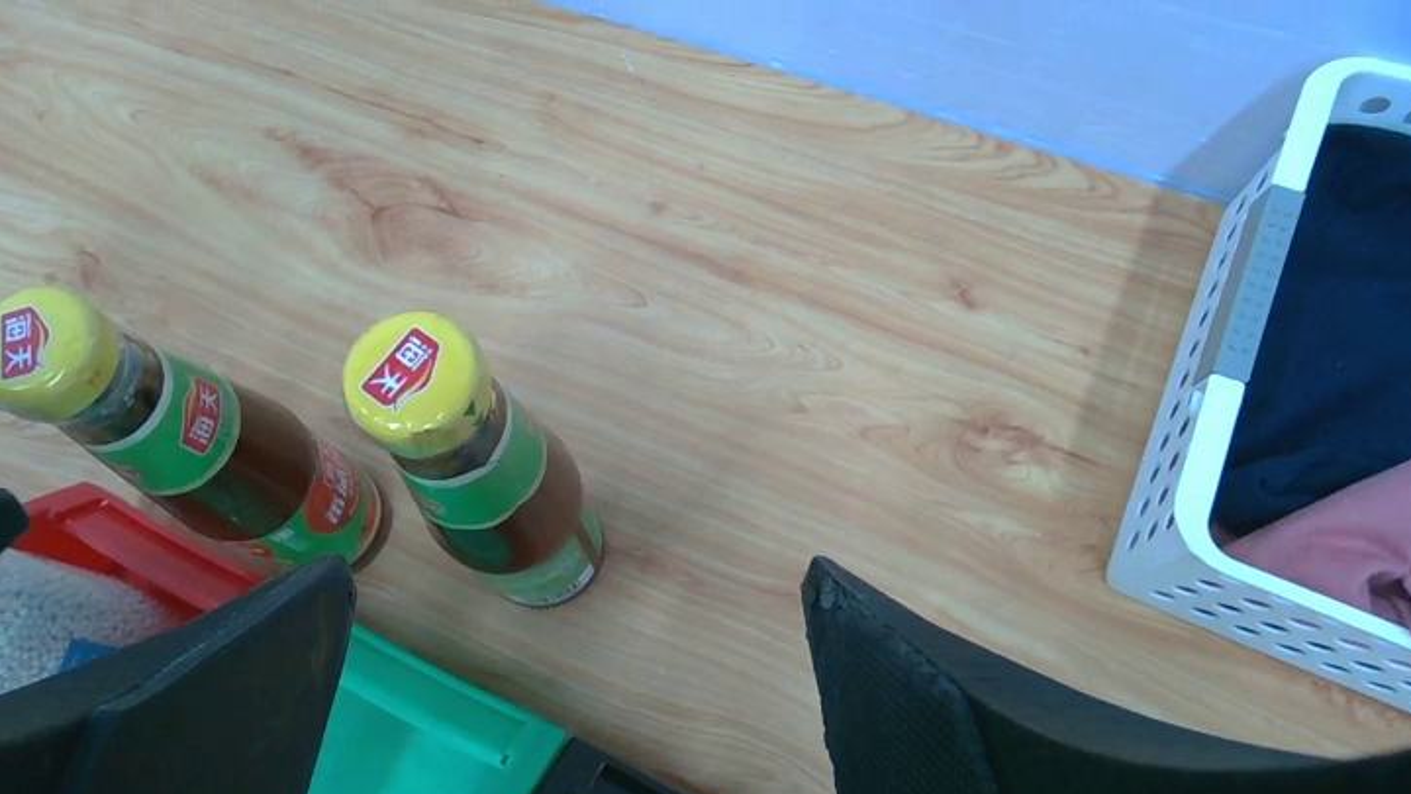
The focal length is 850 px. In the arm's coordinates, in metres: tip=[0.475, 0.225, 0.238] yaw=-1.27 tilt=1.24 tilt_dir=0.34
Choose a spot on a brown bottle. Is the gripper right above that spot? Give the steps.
Brown bottle: pixel (196, 440)
Spot straight below the gripper: (636, 701)
Error right in the picture ≈ -0.120 m
Error up in the picture ≈ 0.059 m
Picture right, in the arm's axes = (cos(yaw), sin(yaw)) = (cos(-1.27), sin(-1.27)) = (0.296, -0.955)
Picture up, in the arm's axes = (-sin(yaw), cos(yaw)) = (0.955, 0.296)
Move = error right × picture right + error up × picture up = -0.120 × (0.296, -0.955) + 0.059 × (0.955, 0.296) = (0.021, 0.132) m
Target = tip + move = (0.475, 0.225) + (0.021, 0.132) = (0.496, 0.357) m
Distance to move = √(0.021² + 0.132²) = 0.134 m
Lined up (within 0.02 m)? 0.134 ≥ 0.02, so no
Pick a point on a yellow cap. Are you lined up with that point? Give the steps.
Yellow cap: pixel (46, 342)
Spot straight below the gripper: (636, 701)
Error right in the picture ≈ -0.131 m
Error up in the picture ≈ 0.064 m
Picture right, in the arm's axes = (cos(yaw), sin(yaw)) = (cos(-1.27), sin(-1.27)) = (0.296, -0.955)
Picture up, in the arm's axes = (-sin(yaw), cos(yaw)) = (0.955, 0.296)
Move = error right × picture right + error up × picture up = -0.131 × (0.296, -0.955) + 0.064 × (0.955, 0.296) = (0.022, 0.144) m
Target = tip + move = (0.475, 0.225) + (0.022, 0.144) = (0.497, 0.369) m
Distance to move = √(0.022² + 0.144²) = 0.146 m
Lined up (within 0.02 m)? 0.146 ≥ 0.02, so no
